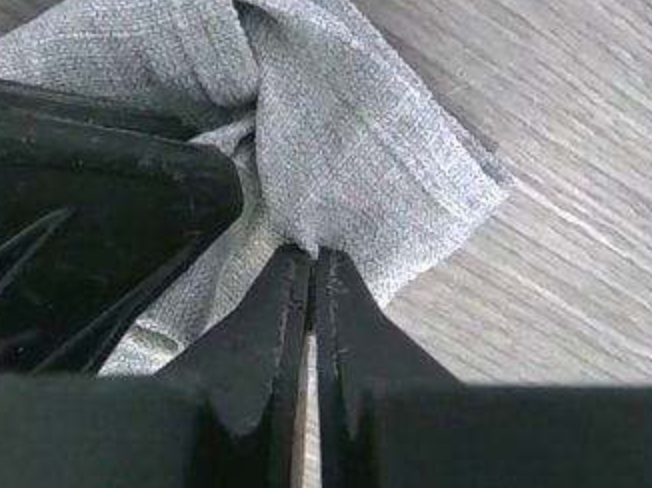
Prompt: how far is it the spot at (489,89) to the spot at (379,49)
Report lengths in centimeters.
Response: Approx. 2.4 centimeters.

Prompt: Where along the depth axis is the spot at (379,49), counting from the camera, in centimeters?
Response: Approx. 14.2 centimeters.

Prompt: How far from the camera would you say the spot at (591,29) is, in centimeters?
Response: Approx. 14.6 centimeters.

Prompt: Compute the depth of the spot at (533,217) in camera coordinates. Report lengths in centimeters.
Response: Approx. 16.4 centimeters.

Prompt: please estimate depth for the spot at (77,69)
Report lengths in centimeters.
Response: Approx. 12.8 centimeters.

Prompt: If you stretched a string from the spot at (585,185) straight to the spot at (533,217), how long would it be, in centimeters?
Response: Approx. 1.2 centimeters.

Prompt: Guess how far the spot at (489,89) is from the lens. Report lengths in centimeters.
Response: Approx. 15.1 centimeters.

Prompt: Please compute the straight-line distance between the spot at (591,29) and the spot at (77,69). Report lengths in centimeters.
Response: Approx. 9.4 centimeters.

